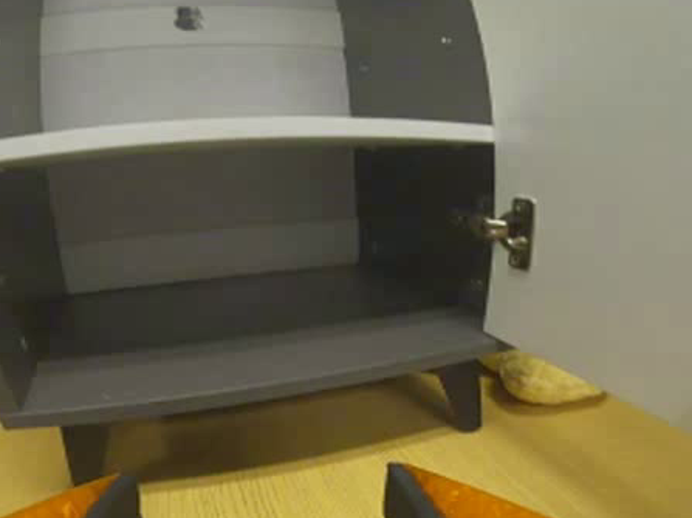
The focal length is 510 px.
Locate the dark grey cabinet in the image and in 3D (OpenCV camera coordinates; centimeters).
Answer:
(217,353), at (-9.4, 7.9, 35.7)

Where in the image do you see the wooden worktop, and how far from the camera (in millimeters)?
(248, 477), 364 millimeters

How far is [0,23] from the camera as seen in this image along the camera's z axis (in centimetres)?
30.1

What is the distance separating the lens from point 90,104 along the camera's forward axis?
1.642ft

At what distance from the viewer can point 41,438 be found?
39.2 centimetres

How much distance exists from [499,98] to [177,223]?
383 mm

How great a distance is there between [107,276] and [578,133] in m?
0.503

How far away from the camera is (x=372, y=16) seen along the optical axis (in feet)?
1.740

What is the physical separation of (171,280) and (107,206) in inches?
4.99

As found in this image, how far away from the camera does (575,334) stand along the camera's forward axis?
1.047 feet

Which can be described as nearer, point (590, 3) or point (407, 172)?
point (590, 3)

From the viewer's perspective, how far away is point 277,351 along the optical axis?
1.193 feet

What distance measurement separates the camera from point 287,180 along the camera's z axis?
1.997 ft

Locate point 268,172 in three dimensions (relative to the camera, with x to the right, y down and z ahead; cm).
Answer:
(-9.0, -12.0, 59.6)

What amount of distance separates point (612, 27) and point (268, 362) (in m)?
0.353

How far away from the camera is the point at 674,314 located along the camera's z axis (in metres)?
0.249

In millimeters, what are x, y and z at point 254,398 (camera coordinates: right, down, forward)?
(-56, 101, 305)

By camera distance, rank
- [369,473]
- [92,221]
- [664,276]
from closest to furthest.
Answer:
[664,276]
[369,473]
[92,221]

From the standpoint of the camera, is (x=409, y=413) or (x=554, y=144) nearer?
(x=554, y=144)
